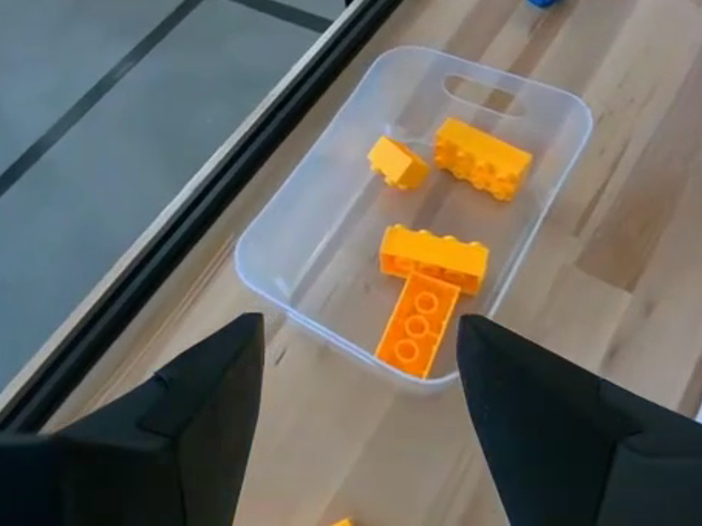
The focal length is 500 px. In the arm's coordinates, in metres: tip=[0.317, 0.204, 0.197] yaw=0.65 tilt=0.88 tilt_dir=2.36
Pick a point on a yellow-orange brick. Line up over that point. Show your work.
Yellow-orange brick: at (486, 161)
Spot straight below the gripper: (403, 464)
Gap right in the image ≈ 0.071 m
Gap up in the image ≈ 0.183 m
Image right, in the arm's axes = (cos(yaw), sin(yaw)) = (cos(0.65), sin(0.65)) = (0.796, 0.605)
Image up, in the arm's axes = (-sin(yaw), cos(yaw)) = (-0.605, 0.796)
Move = gap right · image right + gap up · image up = 0.071 · (0.796, 0.605) + 0.183 · (-0.605, 0.796) = (-0.054, 0.189) m
Goal = tip + move = (0.317, 0.204) + (-0.054, 0.189) = (0.263, 0.393) m
Distance to move = √((-0.054)² + 0.189²) = 0.197 m
Lined up before the move (within 0.02 m)? 0.197 ≥ 0.02, so no
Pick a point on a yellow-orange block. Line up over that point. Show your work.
Yellow-orange block: at (429, 299)
Spot straight below the gripper: (403, 464)
Gap right in the image ≈ 0.023 m
Gap up in the image ≈ 0.090 m
Image right, in the arm's axes = (cos(yaw), sin(yaw)) = (cos(0.65), sin(0.65)) = (0.796, 0.605)
Image up, in the arm's axes = (-sin(yaw), cos(yaw)) = (-0.605, 0.796)
Move = gap right · image right + gap up · image up = 0.023 · (0.796, 0.605) + 0.090 · (-0.605, 0.796) = (-0.036, 0.086) m
Goal = tip + move = (0.317, 0.204) + (-0.036, 0.086) = (0.281, 0.290) m
Distance to move = √((-0.036)² + 0.086²) = 0.093 m
Lined up before the move (within 0.02 m)? 0.093 ≥ 0.02, so no
